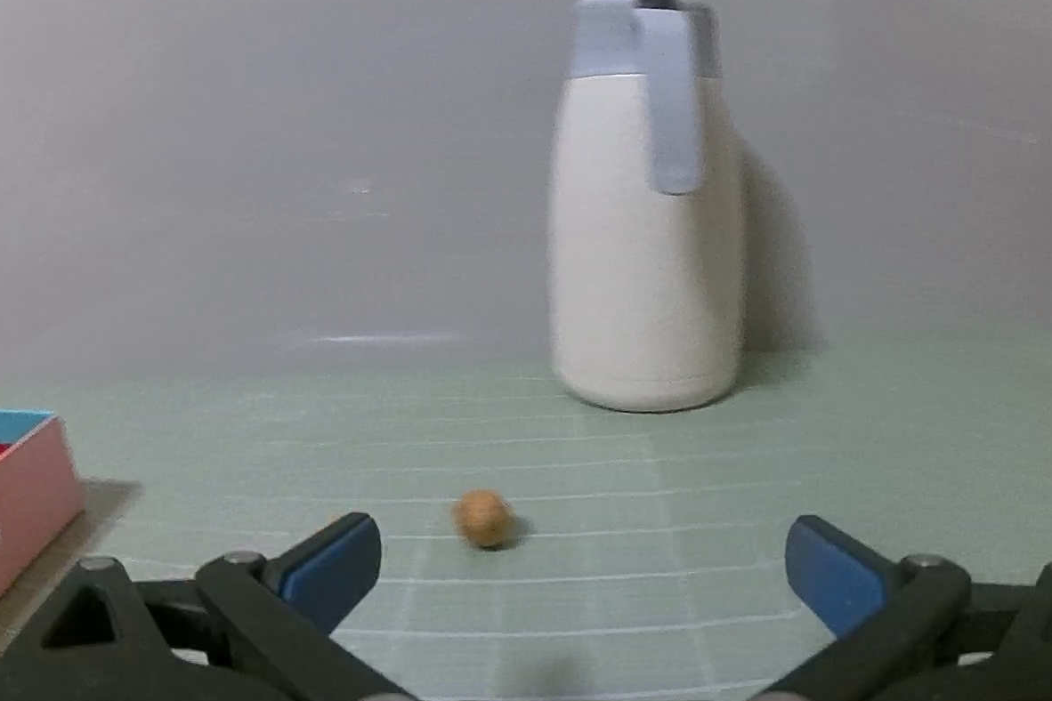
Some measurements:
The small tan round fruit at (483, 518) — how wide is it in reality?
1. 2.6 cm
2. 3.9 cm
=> 1
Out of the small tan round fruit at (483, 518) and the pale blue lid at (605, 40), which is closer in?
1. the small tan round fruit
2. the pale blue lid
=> 1
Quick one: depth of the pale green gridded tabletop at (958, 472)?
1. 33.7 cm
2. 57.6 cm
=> 1
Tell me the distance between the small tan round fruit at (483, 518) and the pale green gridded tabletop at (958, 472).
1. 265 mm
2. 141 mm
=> 1
